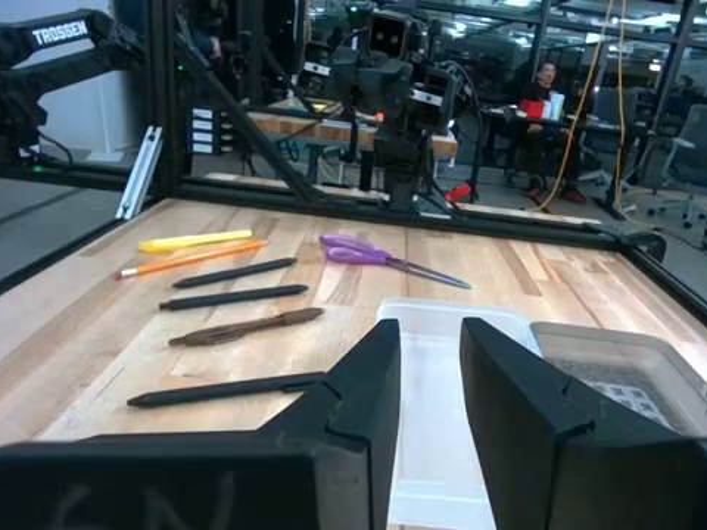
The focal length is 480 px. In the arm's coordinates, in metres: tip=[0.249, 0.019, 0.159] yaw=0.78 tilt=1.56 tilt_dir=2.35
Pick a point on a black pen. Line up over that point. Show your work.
Black pen: at (287, 383)
Where the gripper would land: below the picture
Error right in the picture ≈ -0.077 m
Error up in the picture ≈ 0.200 m
Picture right, in the arm's axes = (cos(yaw), sin(yaw)) = (cos(0.78), sin(0.78)) = (0.711, 0.703)
Picture up, in the arm's axes = (-sin(yaw), cos(yaw)) = (-0.703, 0.711)
Move = error right * picture right + error up * picture up = -0.077 * (0.711, 0.703) + 0.200 * (-0.703, 0.711) = (-0.195, 0.088) m
Goal = tip + move = (0.249, 0.019) + (-0.195, 0.088) = (0.054, 0.107) m
Distance to move = sqrt((-0.195)^2 + 0.088^2) = 0.214 m
Lined up before the move (within 0.02 m)? 0.214 >= 0.02, so no
